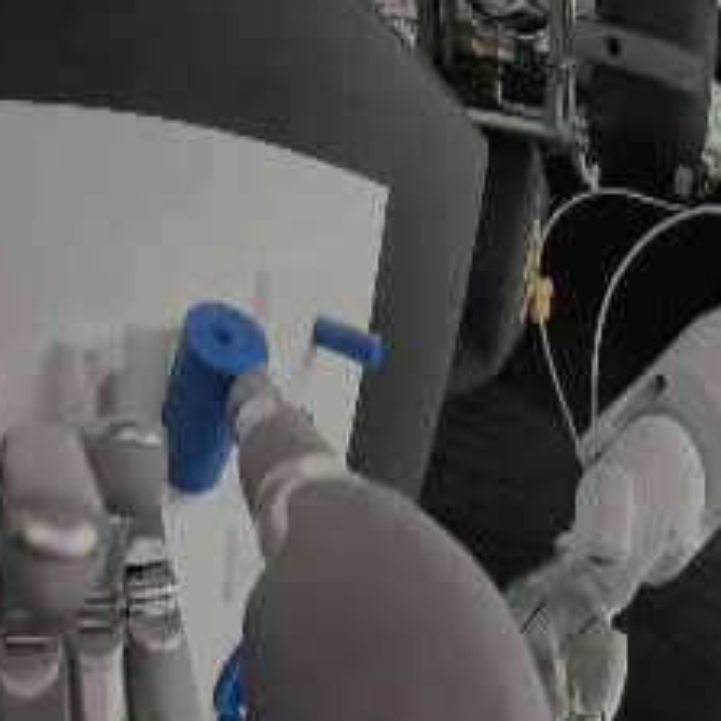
Question: distance camera the blue cylinder at <211, 392>
(Unit: millimetres)
Answer: From where the picture was taken, the blue cylinder at <211, 392> is about 151 mm away.

Question: Is the surface at <366, 37> at less than 500 mm from the camera? Reply YES or NO.
Answer: YES

Question: How much distance lies between the blue cylinder at <211, 392> and the surface at <383, 66>, point to point, in millimetres?
Answer: The 3D distance between the blue cylinder at <211, 392> and the surface at <383, 66> comes to 253 mm.

Question: Depth estimate for the surface at <344, 69>, please. (Unit: millimetres)
Answer: Looking through the camera, the surface at <344, 69> is about 265 mm away.

Question: From the surface at <130, 69>, how far is the surface at <551, 612>, in millimetres?
Answer: distance from the surface at <130, 69> to the surface at <551, 612> is roughly 339 mm

Question: Estimate, in the real 3D scene, the distance from the surface at <483, 434> to the surface at <366, 37>. (Unit: millimetres)
Answer: Taking depth into account, the surface at <483, 434> and the surface at <366, 37> are 2163 mm apart.

Question: i need the depth for the surface at <383, 66>
(Unit: millimetres)
Answer: The range from the camera to the surface at <383, 66> is 310 mm.

